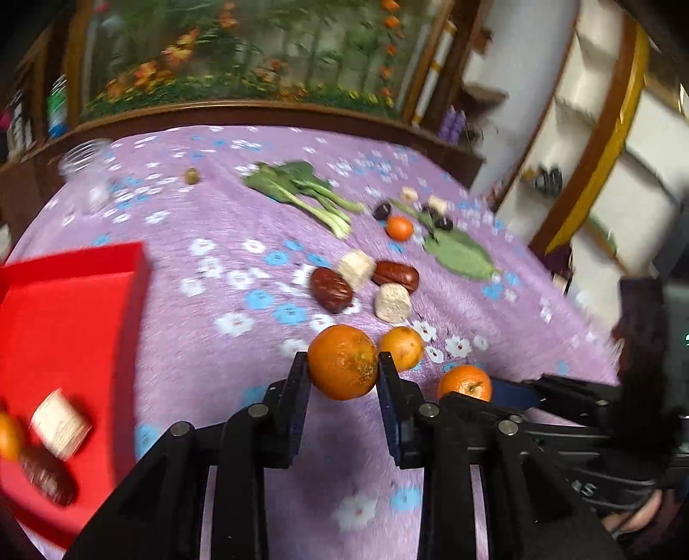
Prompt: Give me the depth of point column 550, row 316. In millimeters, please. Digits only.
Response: 308

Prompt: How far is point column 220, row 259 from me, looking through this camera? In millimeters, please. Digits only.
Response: 225

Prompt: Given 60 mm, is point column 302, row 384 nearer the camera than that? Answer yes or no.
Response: No.

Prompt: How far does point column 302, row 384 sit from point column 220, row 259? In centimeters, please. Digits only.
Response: 17.3

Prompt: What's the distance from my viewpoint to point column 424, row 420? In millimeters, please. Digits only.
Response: 71

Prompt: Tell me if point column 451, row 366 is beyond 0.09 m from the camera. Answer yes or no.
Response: Yes.

